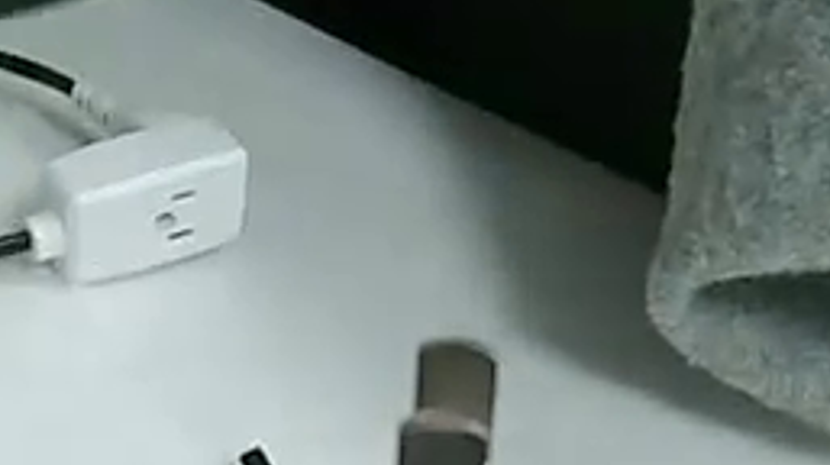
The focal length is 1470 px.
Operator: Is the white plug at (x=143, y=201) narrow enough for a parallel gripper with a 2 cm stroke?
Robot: No.
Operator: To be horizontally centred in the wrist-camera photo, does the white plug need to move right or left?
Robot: Right.
